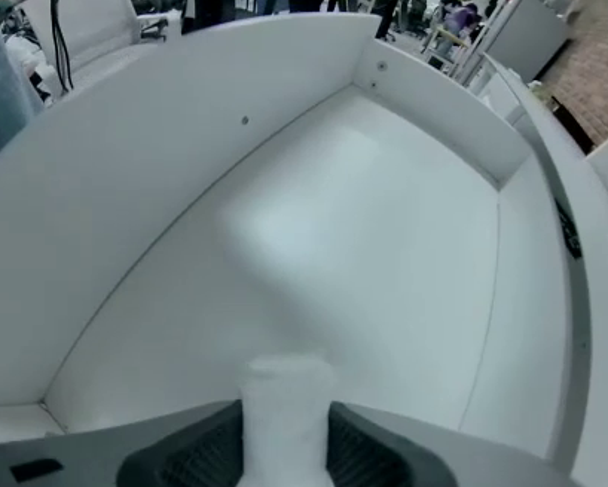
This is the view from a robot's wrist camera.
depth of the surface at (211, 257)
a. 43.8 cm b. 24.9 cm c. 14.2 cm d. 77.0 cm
c
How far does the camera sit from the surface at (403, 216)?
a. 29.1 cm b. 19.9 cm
b
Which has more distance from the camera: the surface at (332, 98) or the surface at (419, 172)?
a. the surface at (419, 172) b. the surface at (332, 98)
b
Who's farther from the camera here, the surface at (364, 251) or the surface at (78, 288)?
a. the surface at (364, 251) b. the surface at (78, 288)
a
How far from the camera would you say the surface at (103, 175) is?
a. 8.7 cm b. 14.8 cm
a
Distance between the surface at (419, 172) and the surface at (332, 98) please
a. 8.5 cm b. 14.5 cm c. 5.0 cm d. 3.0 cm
b
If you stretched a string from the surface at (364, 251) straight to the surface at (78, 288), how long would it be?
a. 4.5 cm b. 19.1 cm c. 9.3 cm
b
